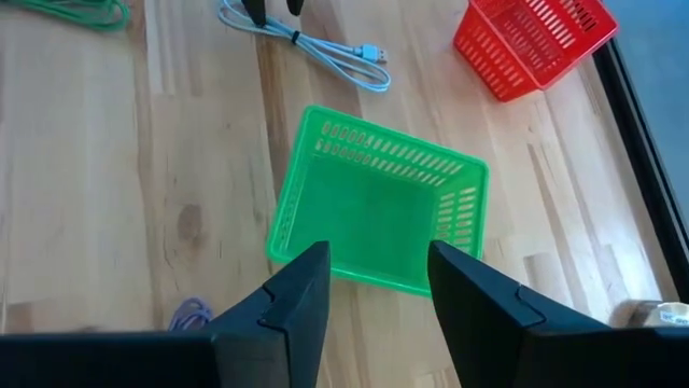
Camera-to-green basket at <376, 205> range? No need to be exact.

About 12 inches

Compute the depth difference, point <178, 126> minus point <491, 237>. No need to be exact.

About -2 inches

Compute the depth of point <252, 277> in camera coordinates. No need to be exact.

About 10 inches

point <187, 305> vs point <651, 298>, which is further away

Point <651, 298>

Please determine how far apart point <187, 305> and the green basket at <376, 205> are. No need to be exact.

About 6 inches

